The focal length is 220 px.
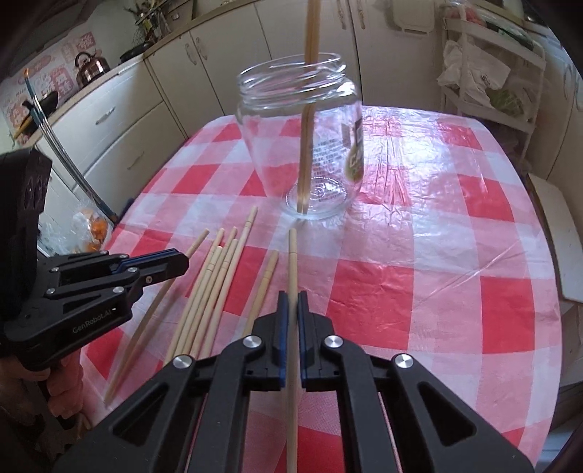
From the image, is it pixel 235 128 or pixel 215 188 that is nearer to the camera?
pixel 215 188

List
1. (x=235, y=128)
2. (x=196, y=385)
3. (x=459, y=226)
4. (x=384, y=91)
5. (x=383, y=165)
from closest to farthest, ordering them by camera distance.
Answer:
(x=196, y=385), (x=459, y=226), (x=383, y=165), (x=235, y=128), (x=384, y=91)

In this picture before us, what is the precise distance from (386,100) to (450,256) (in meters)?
0.849

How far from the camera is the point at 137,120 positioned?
86.0 centimetres

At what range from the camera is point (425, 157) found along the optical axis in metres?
0.192

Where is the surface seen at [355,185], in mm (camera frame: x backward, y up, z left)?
(-153, 42, -45)

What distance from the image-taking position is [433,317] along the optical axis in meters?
0.114

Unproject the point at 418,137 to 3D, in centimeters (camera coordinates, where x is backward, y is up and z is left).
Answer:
(-21.3, 12.6, -14.8)

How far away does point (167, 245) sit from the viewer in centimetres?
19.9

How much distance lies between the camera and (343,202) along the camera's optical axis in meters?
0.166

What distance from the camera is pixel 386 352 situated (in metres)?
0.112

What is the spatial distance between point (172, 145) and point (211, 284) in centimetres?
134.7

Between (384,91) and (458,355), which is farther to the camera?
(384,91)

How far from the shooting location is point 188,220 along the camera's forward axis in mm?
212

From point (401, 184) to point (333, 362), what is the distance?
0.166m

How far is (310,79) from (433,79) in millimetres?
856

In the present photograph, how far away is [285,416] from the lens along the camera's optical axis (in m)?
0.102

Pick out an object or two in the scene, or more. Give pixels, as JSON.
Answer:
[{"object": "glass jar", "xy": [299, 144]}]
